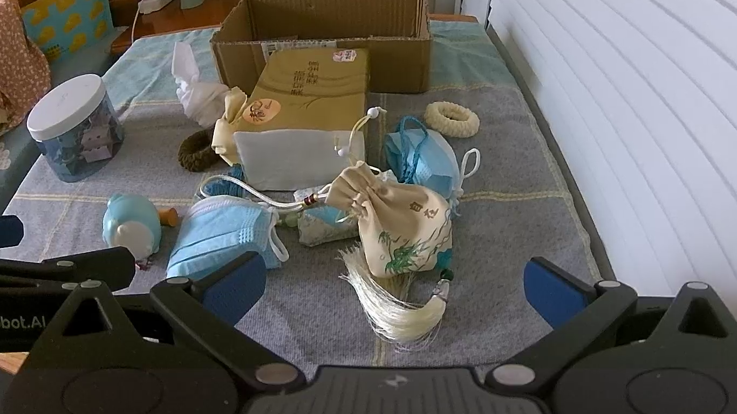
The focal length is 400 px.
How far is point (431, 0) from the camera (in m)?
1.071
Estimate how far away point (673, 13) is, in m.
0.184
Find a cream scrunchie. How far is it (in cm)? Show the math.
Pixel: (453, 119)
Edge pixels: (425, 111), (478, 128)
Apparent size = √((478 − 425)² + (128 − 111)²) = 56 px
Physical size ≈ 4.7 cm
Distance = focal length × physical size ÷ apparent size = 400 × 4.7 ÷ 56 = 33.6 cm
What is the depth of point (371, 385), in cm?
5.4
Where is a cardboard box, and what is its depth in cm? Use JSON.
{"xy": [387, 25], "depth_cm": 48.3}
